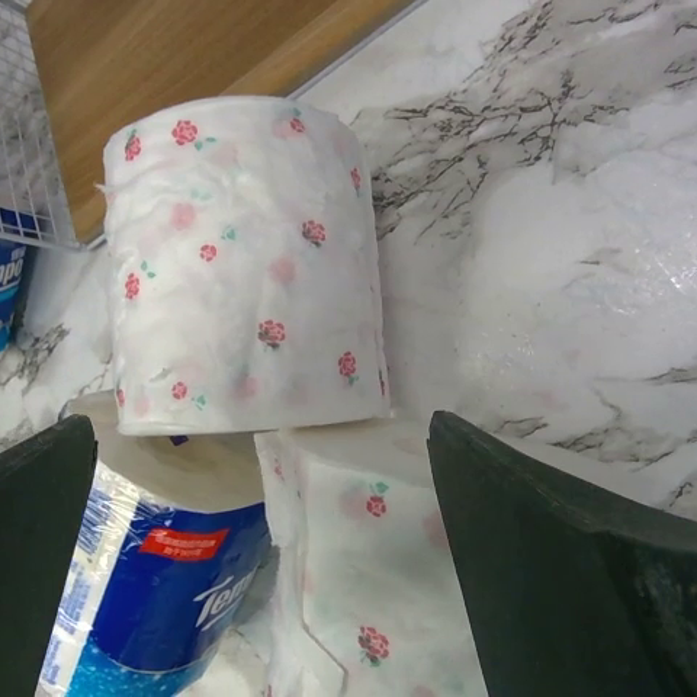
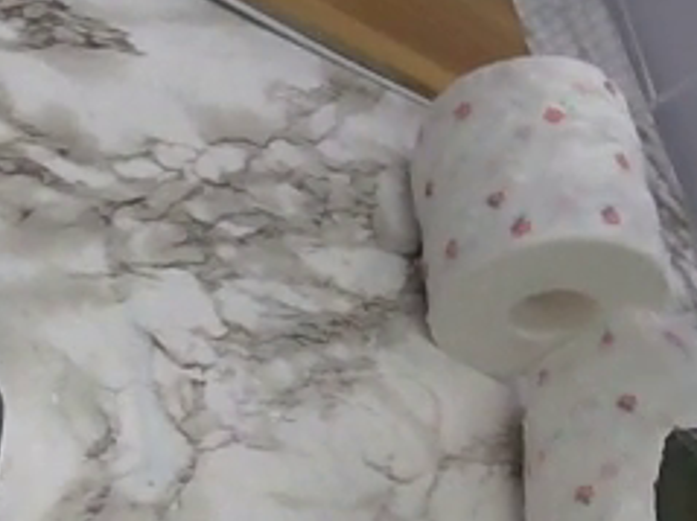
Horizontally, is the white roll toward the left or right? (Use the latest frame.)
right
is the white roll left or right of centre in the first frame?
left
